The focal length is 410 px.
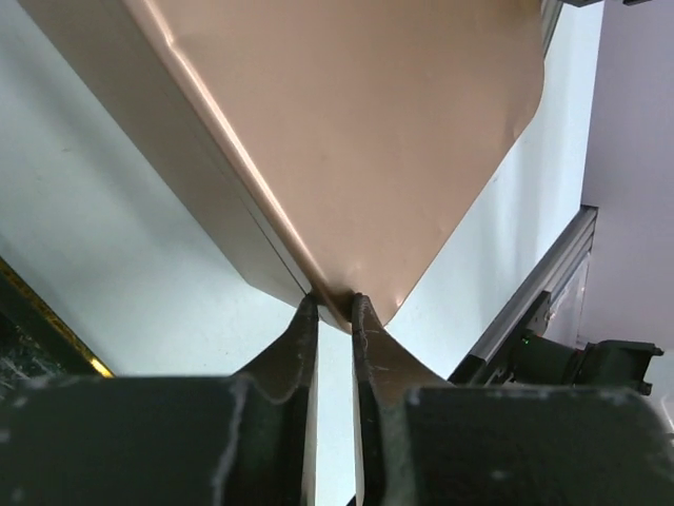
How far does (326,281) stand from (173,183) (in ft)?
0.213

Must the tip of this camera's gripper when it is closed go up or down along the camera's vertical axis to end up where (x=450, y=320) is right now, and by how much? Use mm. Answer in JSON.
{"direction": "down", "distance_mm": 40}

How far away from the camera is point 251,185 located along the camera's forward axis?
10.6 cm

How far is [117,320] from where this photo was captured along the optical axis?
0.150 meters

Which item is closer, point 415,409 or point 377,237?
point 415,409

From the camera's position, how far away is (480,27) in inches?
6.64

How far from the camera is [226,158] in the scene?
101mm

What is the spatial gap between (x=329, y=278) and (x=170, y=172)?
6.4 cm

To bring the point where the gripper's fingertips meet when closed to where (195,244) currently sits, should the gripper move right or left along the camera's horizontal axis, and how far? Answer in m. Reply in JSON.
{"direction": "left", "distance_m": 0.057}

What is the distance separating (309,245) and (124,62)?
65mm

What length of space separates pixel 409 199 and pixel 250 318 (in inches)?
3.79

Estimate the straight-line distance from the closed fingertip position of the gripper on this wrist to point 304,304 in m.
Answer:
0.019

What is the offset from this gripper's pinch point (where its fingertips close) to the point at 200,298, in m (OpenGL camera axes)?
(-0.057, 0.000, -0.025)

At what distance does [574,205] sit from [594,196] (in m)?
0.101

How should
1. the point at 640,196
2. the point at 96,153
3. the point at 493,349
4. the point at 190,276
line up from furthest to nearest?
the point at 640,196, the point at 493,349, the point at 190,276, the point at 96,153

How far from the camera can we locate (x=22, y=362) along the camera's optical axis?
0.426 feet

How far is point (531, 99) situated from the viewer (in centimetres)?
21.1

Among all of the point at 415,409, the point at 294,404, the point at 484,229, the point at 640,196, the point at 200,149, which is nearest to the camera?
the point at 415,409

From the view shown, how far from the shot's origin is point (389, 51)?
0.442 feet

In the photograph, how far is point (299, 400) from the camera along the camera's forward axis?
73 millimetres

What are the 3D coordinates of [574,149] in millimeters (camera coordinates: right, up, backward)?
(294, 134, -512)

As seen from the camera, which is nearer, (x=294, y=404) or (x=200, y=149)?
(x=294, y=404)

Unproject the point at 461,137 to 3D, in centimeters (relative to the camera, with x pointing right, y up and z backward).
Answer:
(5.1, 5.0, -17.4)

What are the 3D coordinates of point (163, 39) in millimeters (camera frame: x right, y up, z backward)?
(-36, 45, -84)

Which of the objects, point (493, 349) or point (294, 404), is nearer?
point (294, 404)

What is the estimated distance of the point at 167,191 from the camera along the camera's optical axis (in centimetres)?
15.2

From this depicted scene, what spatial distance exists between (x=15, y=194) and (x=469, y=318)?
361mm
